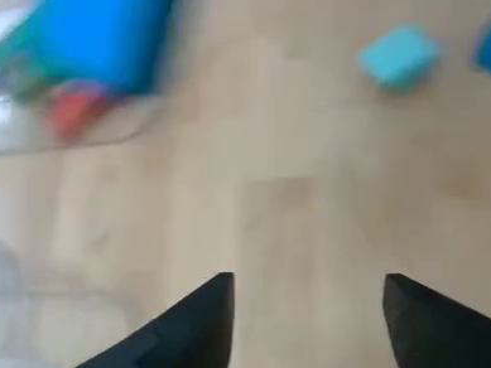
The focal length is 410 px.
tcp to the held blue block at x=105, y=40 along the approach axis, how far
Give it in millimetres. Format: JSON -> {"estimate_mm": 228}
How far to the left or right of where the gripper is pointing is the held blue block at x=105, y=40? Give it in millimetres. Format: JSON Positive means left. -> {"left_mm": 132}
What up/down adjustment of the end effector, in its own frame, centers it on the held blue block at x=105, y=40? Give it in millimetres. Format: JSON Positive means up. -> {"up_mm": 82}
